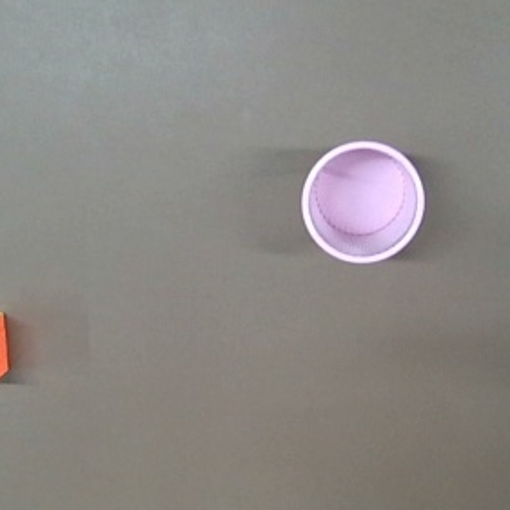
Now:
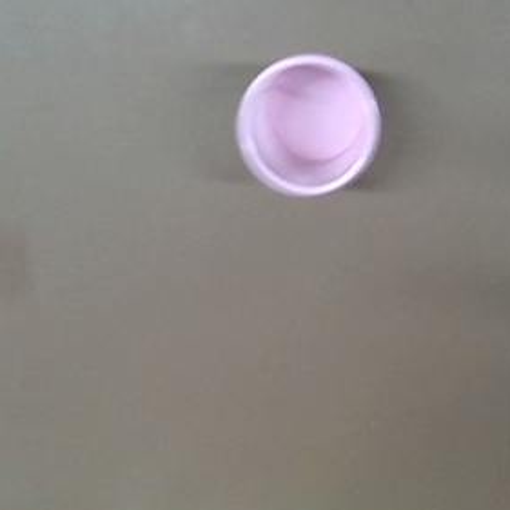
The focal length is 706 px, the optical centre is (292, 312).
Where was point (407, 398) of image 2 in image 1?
[444, 453]
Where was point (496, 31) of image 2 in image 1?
out of view
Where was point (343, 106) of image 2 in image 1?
[386, 185]
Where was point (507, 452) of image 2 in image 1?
out of view
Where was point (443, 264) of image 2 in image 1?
[476, 326]
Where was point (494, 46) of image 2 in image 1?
out of view
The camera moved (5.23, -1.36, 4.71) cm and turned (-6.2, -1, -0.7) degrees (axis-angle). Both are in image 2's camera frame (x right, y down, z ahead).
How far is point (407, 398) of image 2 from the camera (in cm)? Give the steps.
Match in image 1: (444, 453)
Lens distortion: small
Corrected for the turn = (444, 453) rotated by (6.2, 1, 0.7) degrees = (453, 377)
Shift in x = 453 − 407 = 46 px
Pixels from centre = 453 − 292 = 161 px
Depth = (focal length × move right − pixels from centre × move ahead) / shift = (706 × 5.23 − 161 × 4.71) / 46 = (3692.38 − 758.31) / 46 = 2934.07 / 46 = 63.8 cm
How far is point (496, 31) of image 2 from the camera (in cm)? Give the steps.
Match in image 1: out of view, so can't triangulate
Depth by eye ≈ 51.4 cm
